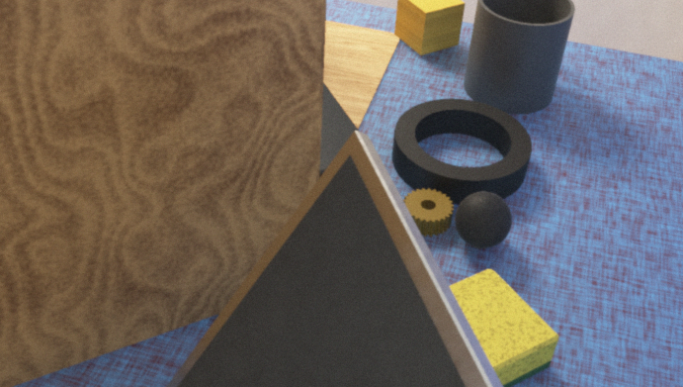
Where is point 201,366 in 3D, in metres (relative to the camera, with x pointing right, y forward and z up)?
(-0.073, 0.436, -0.091)

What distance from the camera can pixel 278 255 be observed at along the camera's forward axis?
407mm

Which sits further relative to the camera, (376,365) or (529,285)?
(529,285)

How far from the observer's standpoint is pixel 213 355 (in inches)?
16.92

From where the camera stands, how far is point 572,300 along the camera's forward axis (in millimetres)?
559

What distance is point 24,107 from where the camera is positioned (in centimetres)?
38.1

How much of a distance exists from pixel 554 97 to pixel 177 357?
0.422 metres

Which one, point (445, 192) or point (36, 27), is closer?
point (36, 27)

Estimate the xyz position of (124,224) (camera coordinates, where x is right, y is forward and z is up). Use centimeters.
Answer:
(-11.7, 45.0, -1.7)

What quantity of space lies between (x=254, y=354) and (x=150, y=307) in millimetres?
123

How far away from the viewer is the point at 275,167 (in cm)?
47.9

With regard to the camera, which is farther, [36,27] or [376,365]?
[36,27]

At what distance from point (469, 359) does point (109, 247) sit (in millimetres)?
241

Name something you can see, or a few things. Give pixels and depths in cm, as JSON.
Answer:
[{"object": "gear", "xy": [430, 211], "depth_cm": 59.9}, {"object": "mug", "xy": [517, 49], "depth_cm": 68.6}, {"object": "ball", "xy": [483, 220], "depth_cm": 56.7}, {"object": "cube", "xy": [429, 19], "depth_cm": 76.6}]

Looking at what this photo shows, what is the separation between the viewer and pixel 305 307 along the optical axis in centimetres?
37.5

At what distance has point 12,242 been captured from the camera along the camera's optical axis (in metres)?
0.422

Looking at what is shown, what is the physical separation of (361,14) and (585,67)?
228 millimetres

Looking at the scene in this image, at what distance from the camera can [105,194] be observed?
1.417ft
